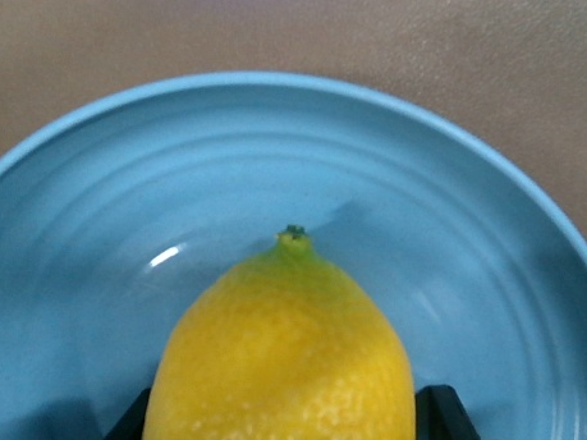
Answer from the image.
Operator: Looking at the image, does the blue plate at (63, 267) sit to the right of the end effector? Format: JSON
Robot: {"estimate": false}
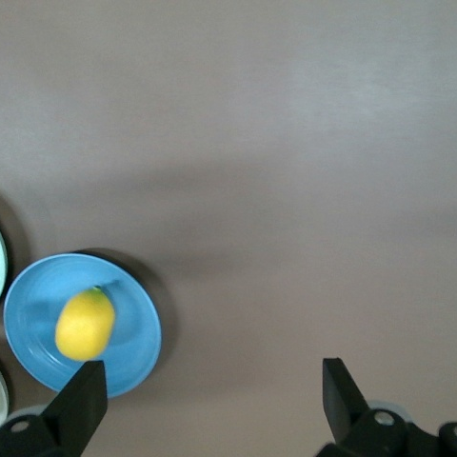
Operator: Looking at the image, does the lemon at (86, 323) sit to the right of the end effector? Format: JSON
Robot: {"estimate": false}
